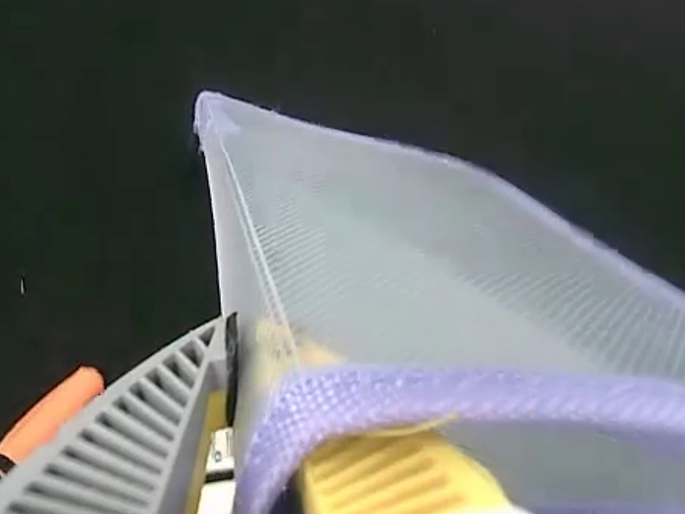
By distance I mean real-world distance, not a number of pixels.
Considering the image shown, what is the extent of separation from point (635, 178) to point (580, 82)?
6.5cm

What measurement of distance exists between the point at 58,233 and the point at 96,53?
105 mm

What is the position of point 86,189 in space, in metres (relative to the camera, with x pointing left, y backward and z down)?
(0.114, -0.302, -0.030)

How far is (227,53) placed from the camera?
1.160 ft

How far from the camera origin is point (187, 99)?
1.100 feet

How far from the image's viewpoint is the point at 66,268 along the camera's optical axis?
0.928 feet

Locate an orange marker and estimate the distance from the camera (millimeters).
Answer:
(44, 417), 229 millimeters

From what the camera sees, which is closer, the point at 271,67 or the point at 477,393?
the point at 477,393

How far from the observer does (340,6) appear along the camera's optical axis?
1.258 ft

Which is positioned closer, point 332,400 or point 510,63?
point 332,400

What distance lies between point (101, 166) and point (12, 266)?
0.060 m

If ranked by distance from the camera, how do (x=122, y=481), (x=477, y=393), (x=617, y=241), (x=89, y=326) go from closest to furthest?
1. (x=122, y=481)
2. (x=477, y=393)
3. (x=89, y=326)
4. (x=617, y=241)

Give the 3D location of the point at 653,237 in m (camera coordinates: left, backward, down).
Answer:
(-0.150, -0.344, -0.010)

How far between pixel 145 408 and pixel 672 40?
41.2cm

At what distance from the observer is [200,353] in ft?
0.415

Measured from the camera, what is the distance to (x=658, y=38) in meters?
0.415

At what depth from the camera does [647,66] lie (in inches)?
15.82

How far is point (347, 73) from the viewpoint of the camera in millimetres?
361
